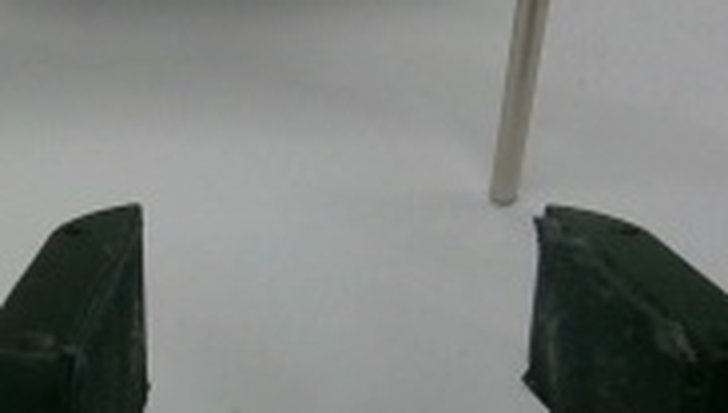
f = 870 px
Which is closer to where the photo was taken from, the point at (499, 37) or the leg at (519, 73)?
That would be the leg at (519, 73).

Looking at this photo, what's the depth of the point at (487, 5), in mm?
Depth: 243 millimeters.

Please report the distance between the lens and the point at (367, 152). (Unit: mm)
Close to 208 millimeters.

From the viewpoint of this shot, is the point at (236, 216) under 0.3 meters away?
yes

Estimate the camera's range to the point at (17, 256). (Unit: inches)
The point at (17, 256) sits about 7.5 inches away.

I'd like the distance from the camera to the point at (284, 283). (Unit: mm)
It's roughly 183 millimeters from the lens.

